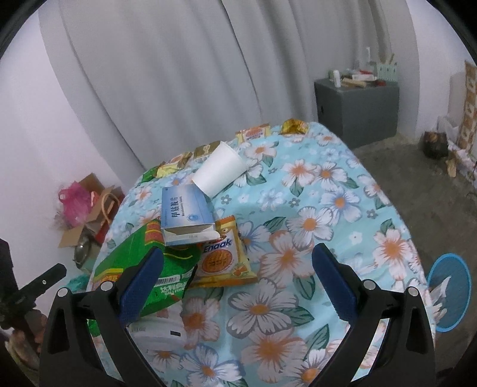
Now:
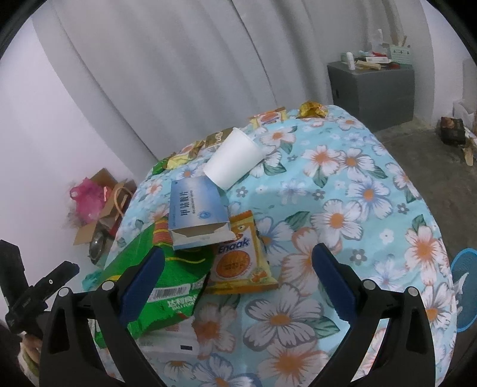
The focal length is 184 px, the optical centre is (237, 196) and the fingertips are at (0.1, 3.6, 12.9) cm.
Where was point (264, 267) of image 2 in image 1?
[245, 263]
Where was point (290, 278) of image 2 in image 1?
[267, 273]
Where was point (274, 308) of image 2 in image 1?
[254, 299]
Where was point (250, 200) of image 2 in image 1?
[233, 206]
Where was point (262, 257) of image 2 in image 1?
[243, 255]
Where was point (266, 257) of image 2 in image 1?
[246, 255]
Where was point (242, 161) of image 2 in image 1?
[227, 171]
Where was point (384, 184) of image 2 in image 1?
[355, 193]
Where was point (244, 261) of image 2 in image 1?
[227, 258]
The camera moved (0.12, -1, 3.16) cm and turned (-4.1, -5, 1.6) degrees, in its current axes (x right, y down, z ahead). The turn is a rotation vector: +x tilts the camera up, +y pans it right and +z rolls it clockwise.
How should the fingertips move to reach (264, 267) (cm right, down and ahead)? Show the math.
Same point in image 1: (245, 263)
Lens distortion: small
Without the rotation = (245, 263) rotated by (4.1, 5, -1.6) degrees = (262, 248)
Disparity in y = 248 - 267 = -19 px
Pixels from centre = 248 - 196 = 52 px
Depth = (focal length · move down - pixels from centre · move ahead) / disparity = (184 · (-1) - 52 · 3.16) / (-19) = (-184 - 164.32) / (-19) = -348.32 / (-19) = 18.3 cm
Right of the camera ≈ 2.9 cm
Down from the camera ≈ 7.6 cm
From the fingertips = (right, down, depth) - fingertips = (2.9, 7.6, 18.3) - (0.1, 3.6, 12.9) = (2.8, 4.0, 5.4) cm
Would the fingertips close on that exact spot? no
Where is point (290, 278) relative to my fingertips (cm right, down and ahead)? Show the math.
Same point in image 1: (267, 273)
Lens distortion: too large to triangulate
Estimated depth ≈ 17.1 cm
Right of the camera ≈ 5.5 cm
Down from the camera ≈ 8.6 cm
From the fingertips = (right, down, depth) - fingertips = (5.5, 8.6, 17.1) - (0.1, 3.6, 12.9) = (5.4, 5.0, 4.2) cm
Would the fingertips close on that exact spot? no
